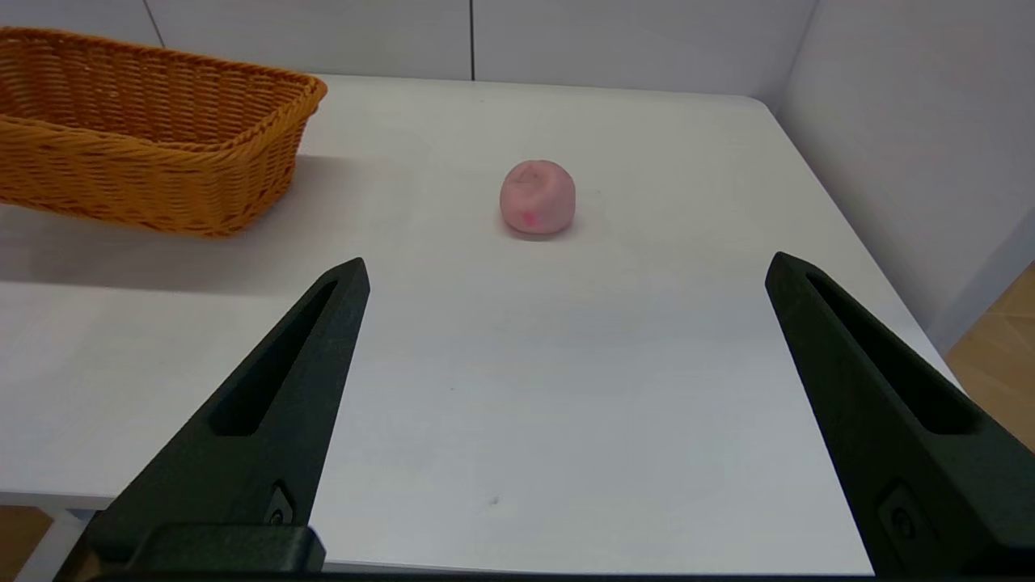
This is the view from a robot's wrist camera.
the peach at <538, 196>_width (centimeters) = 6.1
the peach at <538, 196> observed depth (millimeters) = 404
